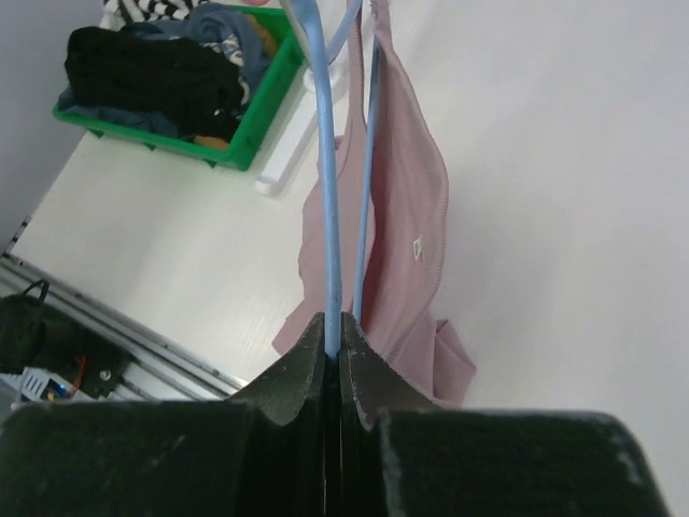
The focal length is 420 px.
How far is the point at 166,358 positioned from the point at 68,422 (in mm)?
556

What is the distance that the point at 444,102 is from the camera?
1.783 feet

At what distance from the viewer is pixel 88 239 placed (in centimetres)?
64.1

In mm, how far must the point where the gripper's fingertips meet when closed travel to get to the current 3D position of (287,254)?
392

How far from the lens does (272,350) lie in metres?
0.499

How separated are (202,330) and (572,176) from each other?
1.559 feet

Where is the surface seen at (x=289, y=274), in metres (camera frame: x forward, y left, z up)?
(0.526, 0.069, -0.015)

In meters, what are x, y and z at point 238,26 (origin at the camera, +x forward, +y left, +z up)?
(0.559, 0.142, 0.315)

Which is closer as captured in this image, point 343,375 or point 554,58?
point 343,375

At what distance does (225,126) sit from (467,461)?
0.624m

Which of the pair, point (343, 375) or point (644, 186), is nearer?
point (343, 375)

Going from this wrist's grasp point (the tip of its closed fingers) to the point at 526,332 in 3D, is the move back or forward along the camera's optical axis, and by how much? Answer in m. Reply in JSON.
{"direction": "forward", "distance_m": 0.279}

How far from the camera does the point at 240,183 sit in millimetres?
593

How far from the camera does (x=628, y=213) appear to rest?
0.438 metres

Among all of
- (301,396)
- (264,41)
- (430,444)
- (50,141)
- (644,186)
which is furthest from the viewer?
(50,141)

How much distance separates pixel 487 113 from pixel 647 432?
38.0 cm

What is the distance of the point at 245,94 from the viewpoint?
0.567m

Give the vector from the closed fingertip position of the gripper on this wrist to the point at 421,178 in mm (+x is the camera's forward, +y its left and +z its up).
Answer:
(58, -41, 61)

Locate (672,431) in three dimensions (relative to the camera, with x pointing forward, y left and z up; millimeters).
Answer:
(369, -290, -150)

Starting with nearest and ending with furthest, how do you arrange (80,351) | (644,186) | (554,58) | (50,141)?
1. (644,186)
2. (554,58)
3. (80,351)
4. (50,141)

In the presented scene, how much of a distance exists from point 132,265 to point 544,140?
567mm

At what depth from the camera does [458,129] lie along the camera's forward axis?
525 millimetres

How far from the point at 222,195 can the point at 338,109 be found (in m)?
0.203

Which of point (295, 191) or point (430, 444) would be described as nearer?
point (430, 444)

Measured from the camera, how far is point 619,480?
0.099ft

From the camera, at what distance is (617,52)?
0.500 meters

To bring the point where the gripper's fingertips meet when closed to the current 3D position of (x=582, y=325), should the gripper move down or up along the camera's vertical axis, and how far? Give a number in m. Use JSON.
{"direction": "down", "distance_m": 0.043}
